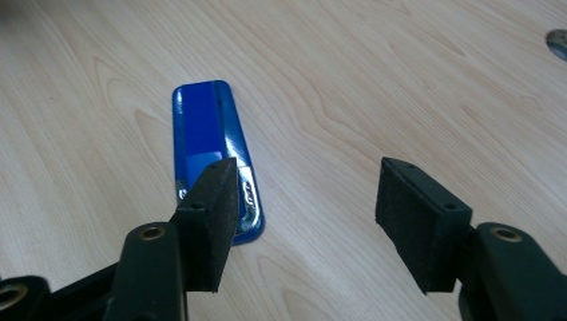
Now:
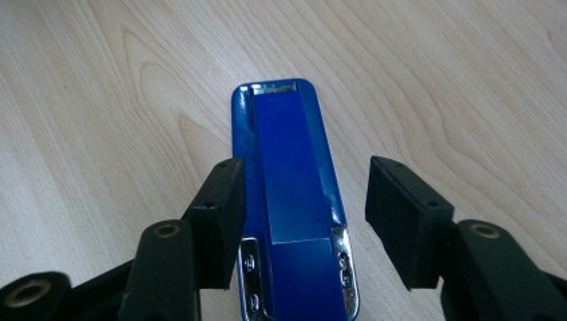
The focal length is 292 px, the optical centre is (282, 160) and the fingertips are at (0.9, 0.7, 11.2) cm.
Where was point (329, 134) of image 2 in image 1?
[242, 115]
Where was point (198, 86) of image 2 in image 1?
[149, 91]
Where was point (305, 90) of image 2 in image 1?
[222, 87]
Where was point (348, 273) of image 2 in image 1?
[251, 194]
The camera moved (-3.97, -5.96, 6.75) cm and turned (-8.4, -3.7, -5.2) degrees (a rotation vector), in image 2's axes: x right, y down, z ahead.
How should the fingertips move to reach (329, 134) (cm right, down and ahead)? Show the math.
Match in image 1: (242, 115)
Lens distortion: small
Without the rotation = (242, 115) rotated by (8.4, 3.7, 5.2) degrees = (266, 68)
Shift in y = 68 − 134 = -66 px
Pixels from centre = 68 − 160 = -92 px
Depth = (focal length × move down − pixels from centre × move ahead) / shift = (292 × (-5.96) − (-92) × 6.75) / (-66) = (-1740.32 − (-621)) / (-66) = -1119.32 / (-66) = 17.0 cm
Right of the camera = (x − centre x) × depth / focal length = (329 − 282) × 17.0 / 292 = 2.7 cm
Down from the camera = (y − centre y) × depth / focal length = (134 − 160) × 17.0 / 292 = -1.5 cm
Offset = (right, down, depth) − fingertips = (2.7, -1.5, 17.0) − (0.9, 0.7, 11.2) = (1.8, -2.2, 5.8) cm
Is that point where the fingertips would close? no
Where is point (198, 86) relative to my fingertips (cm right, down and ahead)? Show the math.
Match in image 1: (149, 91)
Lens distortion: small
Without the rotation = (149, 91) rotated by (8.4, 3.7, 5.2) degrees = (174, 35)
Shift in y = 35 − 86 = -51 px
Pixels from centre = 35 − 160 = -125 px
Depth = (focal length × move down − pixels from centre × move ahead) / shift = (292 × (-5.96) − (-125) × 6.75) / (-51) = (-1740.32 − (-843.75)) / (-51) = -896.57 / (-51) = 17.6 cm
Right of the camera = (x − centre x) × depth / focal length = (198 − 282) × 17.6 / 292 = -5.1 cm
Down from the camera = (y − centre y) × depth / focal length = (86 − 160) × 17.6 / 292 = -4.5 cm
Offset = (right, down, depth) − fingertips = (-5.1, -4.5, 17.6) − (0.9, 0.7, 11.2) = (-6.0, -5.2, 6.4) cm
Is that point where the fingertips would close? no
